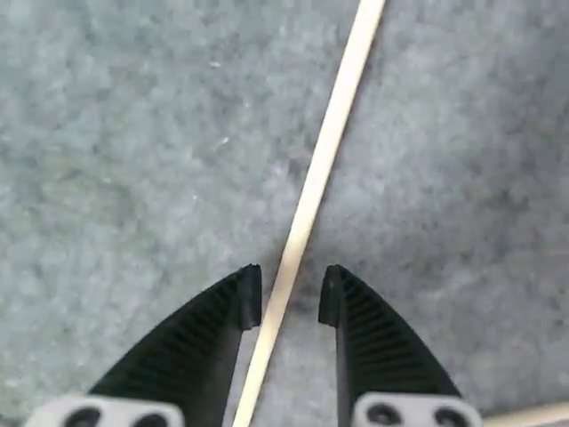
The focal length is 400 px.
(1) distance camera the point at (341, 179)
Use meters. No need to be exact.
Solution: 0.12 meters.
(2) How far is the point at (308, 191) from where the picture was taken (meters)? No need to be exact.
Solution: 0.12 meters.
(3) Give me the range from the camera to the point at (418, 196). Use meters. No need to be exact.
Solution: 0.12 meters.
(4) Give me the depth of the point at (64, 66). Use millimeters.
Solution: 108 millimeters.
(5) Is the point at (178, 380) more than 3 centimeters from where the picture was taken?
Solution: Yes.
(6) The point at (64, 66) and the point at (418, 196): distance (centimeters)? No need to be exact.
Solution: 11 centimeters.
